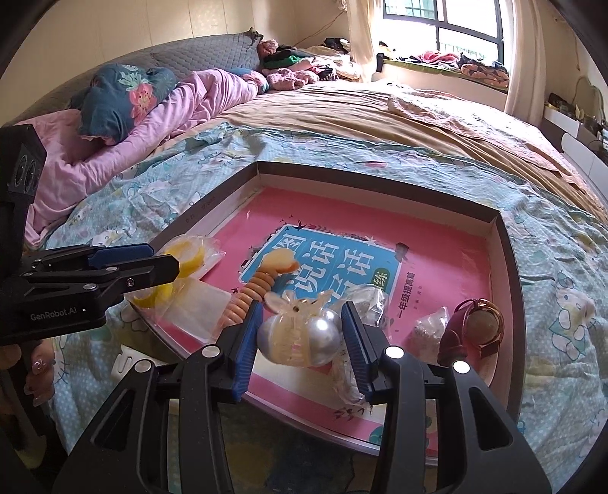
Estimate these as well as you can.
extra depth of pixel (110, 195) over pixel (490, 269)	21.8 cm
depth reading for pixel (281, 315)	10.7 cm
pixel (127, 237) distance from lens	26.1 cm
nearest pick (pixel (380, 90), pixel (467, 325))	pixel (467, 325)
pixel (295, 123) distance to camera	55.9 cm
pixel (110, 195) distance from pixel (281, 315)	52.9 cm
